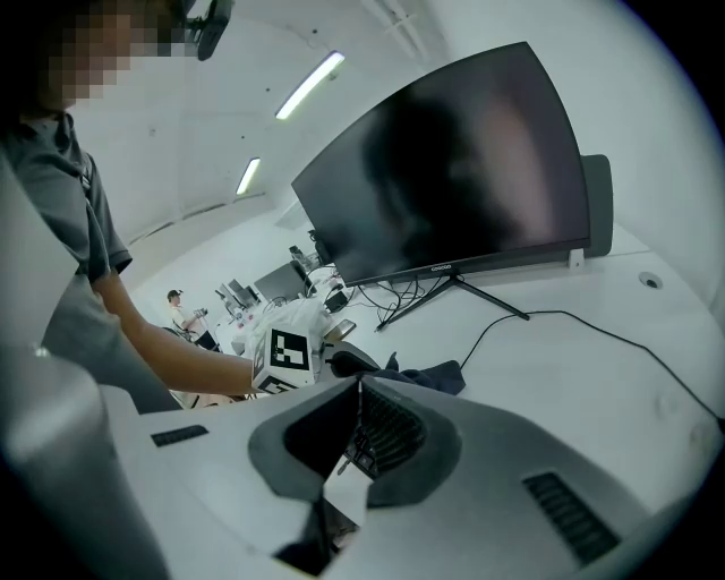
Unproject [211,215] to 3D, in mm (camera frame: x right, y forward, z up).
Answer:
(-3453, 2972, 1753)

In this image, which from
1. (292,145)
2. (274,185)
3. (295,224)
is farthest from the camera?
(295,224)

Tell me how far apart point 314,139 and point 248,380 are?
3848mm

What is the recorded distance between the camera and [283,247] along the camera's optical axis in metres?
4.018

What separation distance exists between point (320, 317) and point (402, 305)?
0.917 ft

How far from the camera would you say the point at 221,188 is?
8.946ft

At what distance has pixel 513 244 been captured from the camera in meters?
0.249

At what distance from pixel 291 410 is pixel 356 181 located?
0.403 metres

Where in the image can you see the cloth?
(428, 375)

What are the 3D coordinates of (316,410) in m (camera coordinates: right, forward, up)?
(-0.021, 0.067, -0.054)

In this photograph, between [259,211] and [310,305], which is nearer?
[310,305]

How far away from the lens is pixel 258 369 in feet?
0.594

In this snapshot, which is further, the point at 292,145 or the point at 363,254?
the point at 292,145

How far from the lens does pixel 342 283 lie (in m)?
0.864

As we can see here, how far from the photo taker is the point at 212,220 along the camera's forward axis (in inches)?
117.63

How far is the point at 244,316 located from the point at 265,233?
3.291 metres

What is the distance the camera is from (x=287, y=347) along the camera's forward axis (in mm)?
200

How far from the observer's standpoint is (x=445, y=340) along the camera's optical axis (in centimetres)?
32.8
